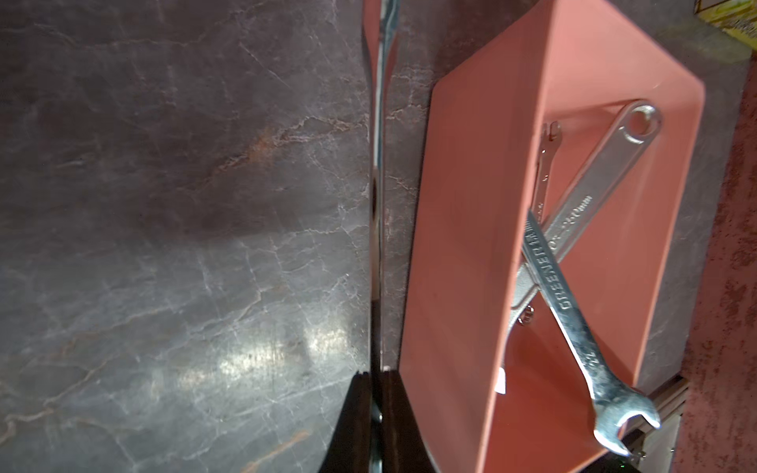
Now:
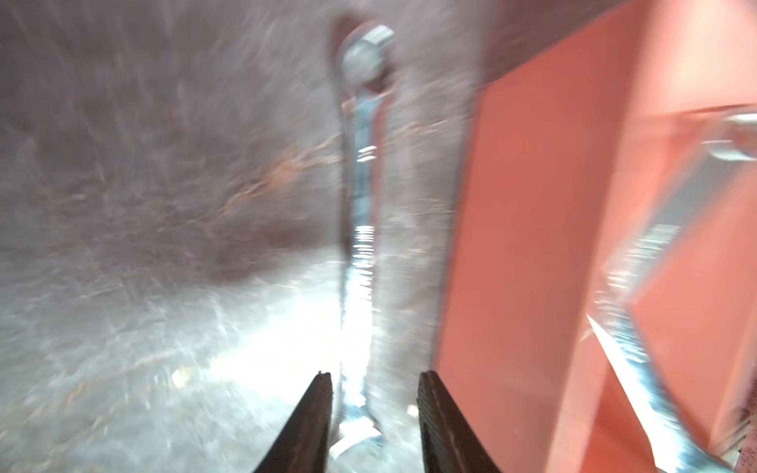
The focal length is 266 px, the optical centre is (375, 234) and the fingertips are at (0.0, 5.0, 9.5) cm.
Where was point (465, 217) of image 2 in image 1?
[422, 194]
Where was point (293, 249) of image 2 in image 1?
[273, 217]
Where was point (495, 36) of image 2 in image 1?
[442, 39]
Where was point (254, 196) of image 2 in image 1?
[236, 168]
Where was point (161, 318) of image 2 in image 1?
[151, 277]
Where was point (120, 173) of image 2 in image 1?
[115, 143]
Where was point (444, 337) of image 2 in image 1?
[408, 302]
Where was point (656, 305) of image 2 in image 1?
[579, 265]
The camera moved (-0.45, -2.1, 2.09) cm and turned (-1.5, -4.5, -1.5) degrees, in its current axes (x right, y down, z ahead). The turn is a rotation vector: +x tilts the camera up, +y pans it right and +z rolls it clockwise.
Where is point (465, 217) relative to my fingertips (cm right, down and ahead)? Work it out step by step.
Same point in image 1: (422, 194)
Lens distortion: small
Without the rotation = (422, 194) rotated by (1.5, 4.5, 1.5) degrees = (445, 188)
Shift in y = 188 - 217 = -29 px
Pixels from centre = 188 - 234 = -46 px
Depth = (focal length * move down - pixels from centre * move ahead) / shift = (266 * (-2.1) - (-46) * 2.09) / (-29) = (-558.6 - (-96.14)) / (-29) = -462.46 / (-29) = 15.9 cm
Right of the camera = (x - centre x) * depth / focal length = (465 - 375) * 15.9 / 266 = 5.4 cm
Down from the camera = (y - centre y) * depth / focal length = (217 - 234) * 15.9 / 266 = -1.0 cm
Offset = (right, down, depth) - fingertips = (5.4, -1.0, 15.9) - (0.0, 5.0, 9.5) = (5.4, -6.0, 6.4) cm
Would the fingertips close on that exact spot? no
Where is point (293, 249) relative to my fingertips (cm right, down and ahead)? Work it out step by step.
Same point in image 1: (273, 217)
Lens distortion: small
Without the rotation = (273, 217) rotated by (1.5, 4.5, 1.5) degrees = (297, 208)
Shift in y = 208 - 249 = -41 px
Pixels from centre = 208 - 234 = -26 px
Depth = (focal length * move down - pixels from centre * move ahead) / shift = (266 * (-2.1) - (-26) * 2.09) / (-41) = (-558.6 - (-54.34)) / (-41) = -504.26 / (-41) = 12.3 cm
Right of the camera = (x - centre x) * depth / focal length = (293 - 375) * 12.3 / 266 = -3.8 cm
Down from the camera = (y - centre y) * depth / focal length = (249 - 234) * 12.3 / 266 = 0.7 cm
Offset = (right, down, depth) - fingertips = (-3.8, 0.7, 12.3) - (0.0, 5.0, 9.5) = (-3.8, -4.3, 2.8) cm
Would the fingertips close on that exact spot? no
